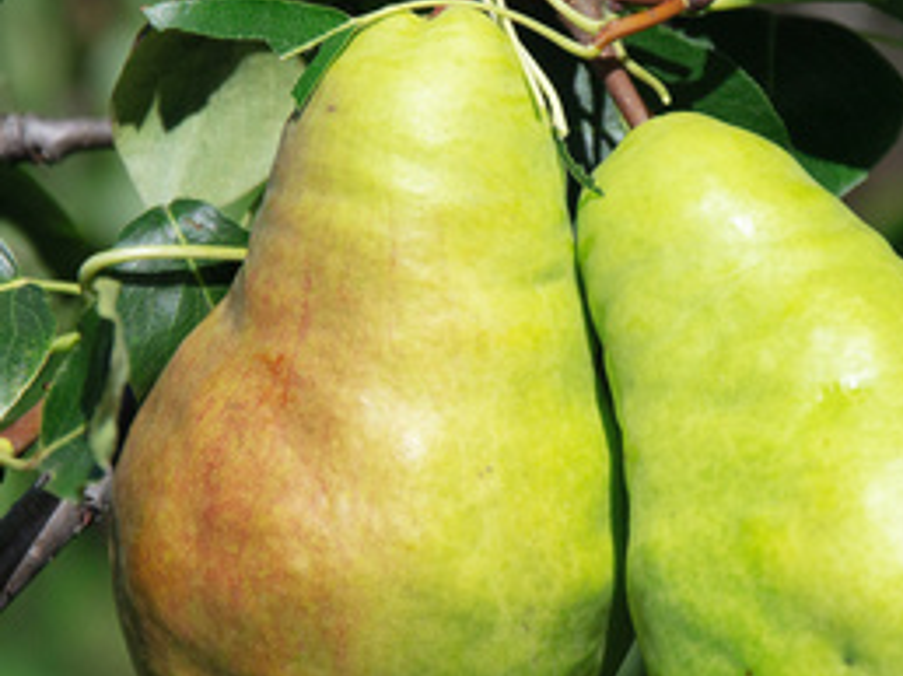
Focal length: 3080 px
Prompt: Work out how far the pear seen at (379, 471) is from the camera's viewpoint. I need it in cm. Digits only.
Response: 37.3

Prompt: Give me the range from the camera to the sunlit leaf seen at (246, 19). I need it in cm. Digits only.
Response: 40.2

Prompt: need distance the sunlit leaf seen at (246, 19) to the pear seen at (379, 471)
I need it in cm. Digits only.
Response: 6.9

